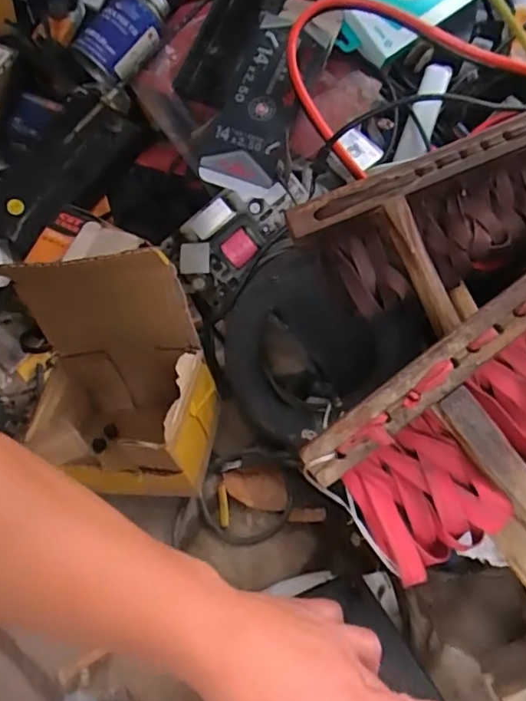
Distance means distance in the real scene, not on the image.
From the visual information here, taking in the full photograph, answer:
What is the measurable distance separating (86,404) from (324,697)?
32.2 cm

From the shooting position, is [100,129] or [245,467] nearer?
[245,467]

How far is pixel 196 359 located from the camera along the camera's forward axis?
478mm

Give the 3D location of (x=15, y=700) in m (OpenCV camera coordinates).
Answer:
(-0.175, 0.246, 0.442)

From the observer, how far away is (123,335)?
0.478 m

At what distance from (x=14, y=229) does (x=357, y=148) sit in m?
0.377

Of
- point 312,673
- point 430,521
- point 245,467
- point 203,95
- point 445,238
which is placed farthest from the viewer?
point 203,95

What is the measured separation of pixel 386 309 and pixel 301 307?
0.255ft

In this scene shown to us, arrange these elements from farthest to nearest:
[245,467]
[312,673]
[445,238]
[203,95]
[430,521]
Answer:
[203,95] → [245,467] → [445,238] → [430,521] → [312,673]

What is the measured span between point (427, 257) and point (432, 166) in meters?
0.069

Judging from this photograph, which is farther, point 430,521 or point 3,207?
point 3,207

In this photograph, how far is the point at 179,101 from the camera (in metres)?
0.632

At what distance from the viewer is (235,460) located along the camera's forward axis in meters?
0.521

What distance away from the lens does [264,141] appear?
0.516 m

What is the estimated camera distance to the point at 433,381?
1.203 ft

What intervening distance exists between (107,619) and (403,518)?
7.76 inches

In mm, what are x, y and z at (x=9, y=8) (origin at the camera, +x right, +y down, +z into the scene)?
(-294, -397, 639)

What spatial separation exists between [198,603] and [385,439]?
5.60 inches

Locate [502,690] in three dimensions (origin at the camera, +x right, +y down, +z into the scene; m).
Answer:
(0.155, 0.218, 0.401)

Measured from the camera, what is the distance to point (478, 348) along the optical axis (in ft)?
1.207

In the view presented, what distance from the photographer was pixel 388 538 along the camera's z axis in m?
0.385

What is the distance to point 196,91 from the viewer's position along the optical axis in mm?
616

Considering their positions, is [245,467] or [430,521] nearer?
[430,521]
